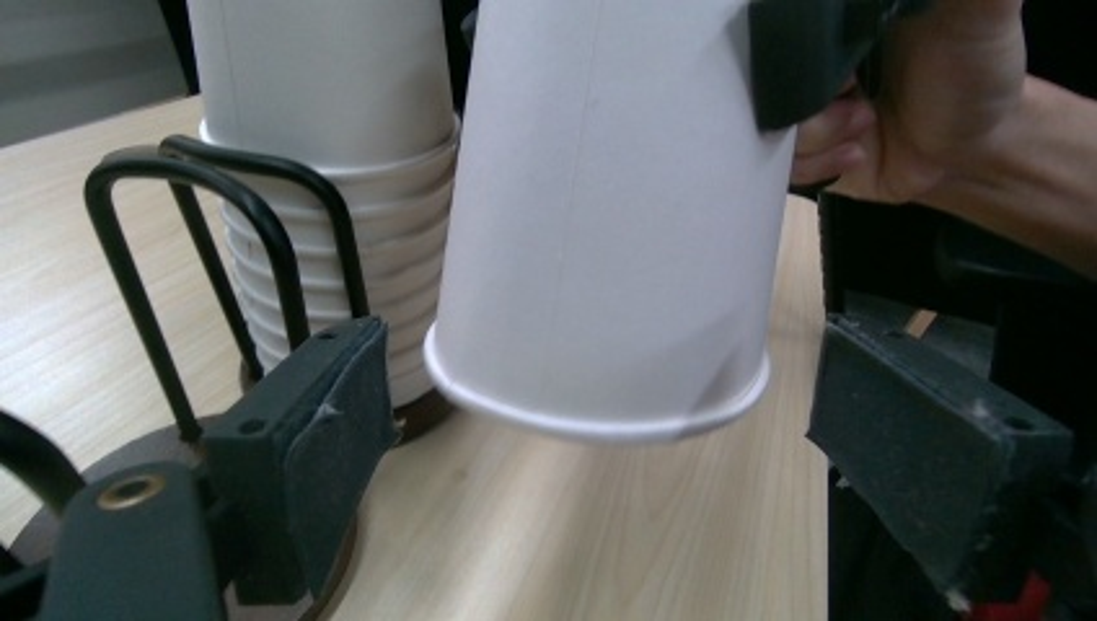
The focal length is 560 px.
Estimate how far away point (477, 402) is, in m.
0.112
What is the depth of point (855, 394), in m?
0.082
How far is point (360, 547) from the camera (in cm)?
21.0
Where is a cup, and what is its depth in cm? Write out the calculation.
Position in the image: (596, 340)
Edges: (454, 196), (778, 232)
Size in the image = √((778 - 454)² + (232 - 196)²) = 326 px
Real size ≈ 6.4 cm
Depth = focal length · real size / size in the image = 560 · 6.4 / 326 = 11.0 cm
